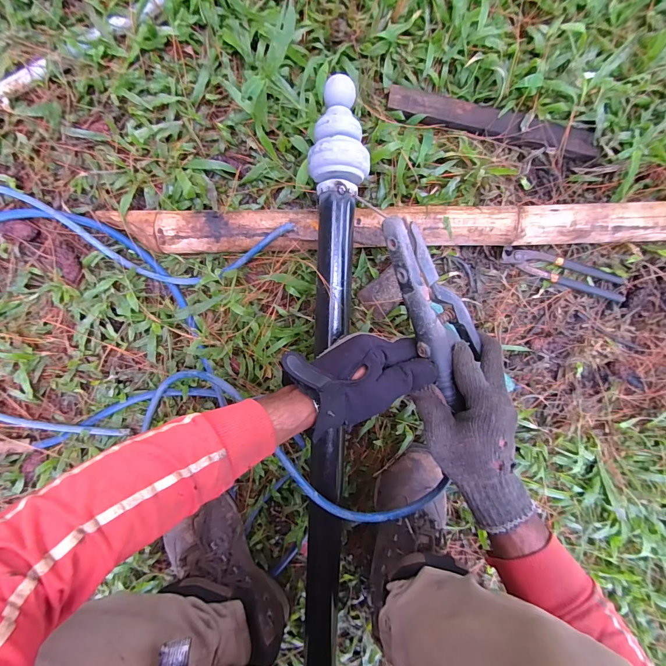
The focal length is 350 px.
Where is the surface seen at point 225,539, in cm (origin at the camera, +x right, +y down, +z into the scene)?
(-14.8, 28.3, 47.6)

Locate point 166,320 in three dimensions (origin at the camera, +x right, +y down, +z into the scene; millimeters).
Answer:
(-236, -18, 490)

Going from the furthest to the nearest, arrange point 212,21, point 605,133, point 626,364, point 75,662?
point 626,364
point 605,133
point 212,21
point 75,662

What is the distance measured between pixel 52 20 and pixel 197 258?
33.6 cm

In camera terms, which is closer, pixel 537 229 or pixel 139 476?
pixel 139 476

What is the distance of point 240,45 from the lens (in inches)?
17.89

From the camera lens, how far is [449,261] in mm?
528

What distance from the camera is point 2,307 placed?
0.486 m

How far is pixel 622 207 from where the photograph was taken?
1.634ft

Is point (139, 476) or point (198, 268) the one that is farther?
point (198, 268)

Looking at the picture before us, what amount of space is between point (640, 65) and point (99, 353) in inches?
34.30

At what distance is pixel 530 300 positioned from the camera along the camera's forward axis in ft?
1.779

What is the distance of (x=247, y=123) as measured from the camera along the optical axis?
48.6cm

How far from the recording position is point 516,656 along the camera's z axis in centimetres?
20.7

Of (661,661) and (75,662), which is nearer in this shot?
(75,662)

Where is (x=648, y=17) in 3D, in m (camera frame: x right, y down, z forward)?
(0.453, -0.454, 0.499)

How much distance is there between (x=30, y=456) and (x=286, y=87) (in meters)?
0.639

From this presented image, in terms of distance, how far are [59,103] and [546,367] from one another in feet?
2.621

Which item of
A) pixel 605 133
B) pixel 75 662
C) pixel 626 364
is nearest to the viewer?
pixel 75 662

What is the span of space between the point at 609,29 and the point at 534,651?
2.437ft

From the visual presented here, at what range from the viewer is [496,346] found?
384 mm

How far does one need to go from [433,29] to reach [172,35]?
1.153 feet

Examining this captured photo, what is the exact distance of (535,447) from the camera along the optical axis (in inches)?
21.36
